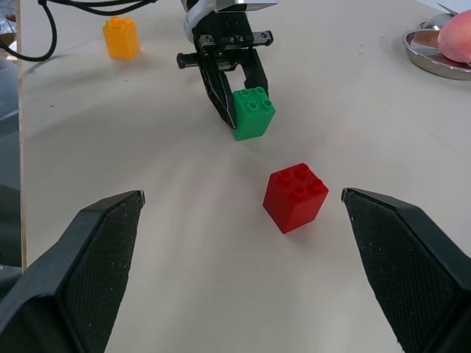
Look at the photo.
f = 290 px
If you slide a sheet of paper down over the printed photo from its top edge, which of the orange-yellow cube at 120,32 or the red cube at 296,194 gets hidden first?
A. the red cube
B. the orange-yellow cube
B.
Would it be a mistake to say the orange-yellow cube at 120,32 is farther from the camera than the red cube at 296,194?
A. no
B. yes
A.
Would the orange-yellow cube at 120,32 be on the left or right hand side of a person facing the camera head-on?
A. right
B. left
A.
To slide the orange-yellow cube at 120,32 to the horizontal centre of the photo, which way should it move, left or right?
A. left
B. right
B.
